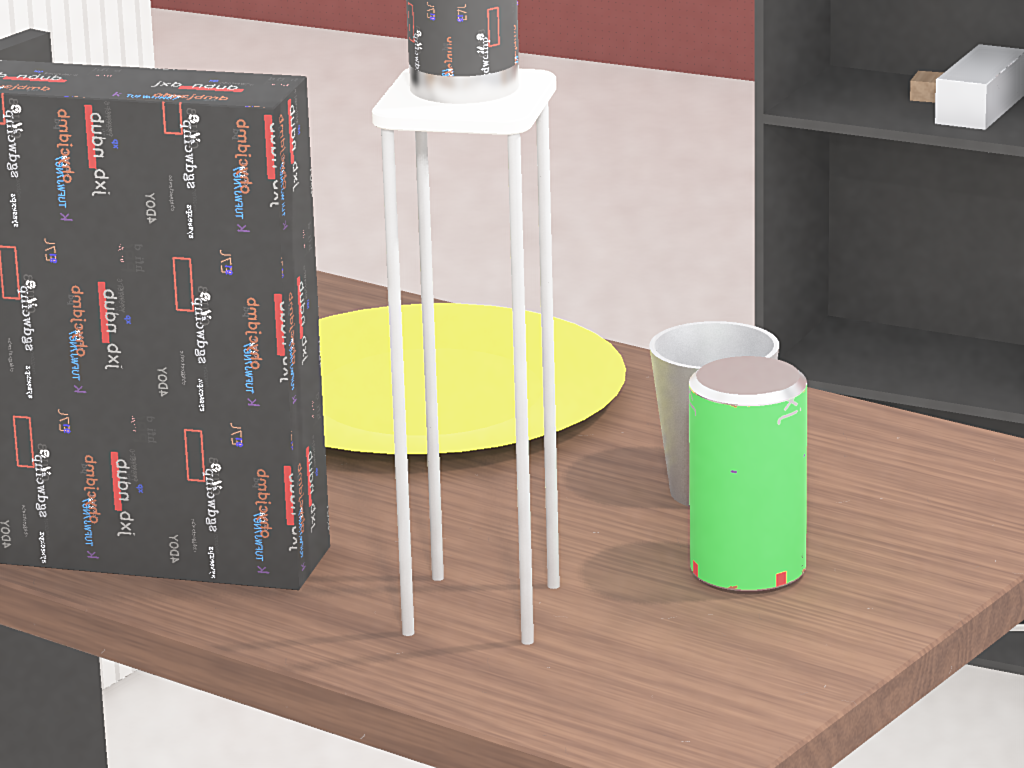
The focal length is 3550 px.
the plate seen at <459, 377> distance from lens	2.31m
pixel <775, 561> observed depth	2.00m
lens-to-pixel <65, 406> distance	2.02m
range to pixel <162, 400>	2.00m
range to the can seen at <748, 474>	1.97m
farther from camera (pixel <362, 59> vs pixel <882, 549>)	Pixel <362, 59>
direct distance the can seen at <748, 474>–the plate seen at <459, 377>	0.38m
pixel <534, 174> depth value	4.97m
